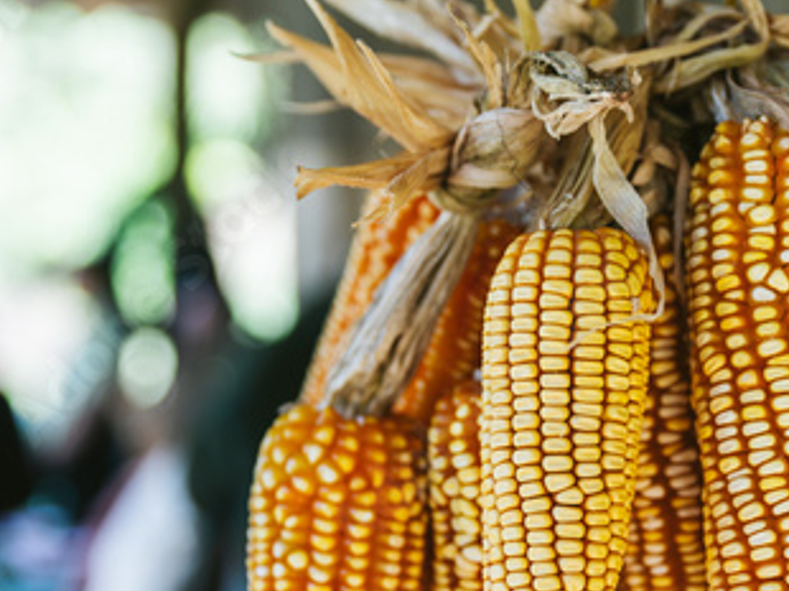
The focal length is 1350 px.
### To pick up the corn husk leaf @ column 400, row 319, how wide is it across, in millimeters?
21 millimeters

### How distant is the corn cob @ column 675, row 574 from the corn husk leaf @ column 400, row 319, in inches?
4 inches

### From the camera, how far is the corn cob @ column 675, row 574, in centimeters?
40 centimeters

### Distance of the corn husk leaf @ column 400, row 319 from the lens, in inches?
16 inches

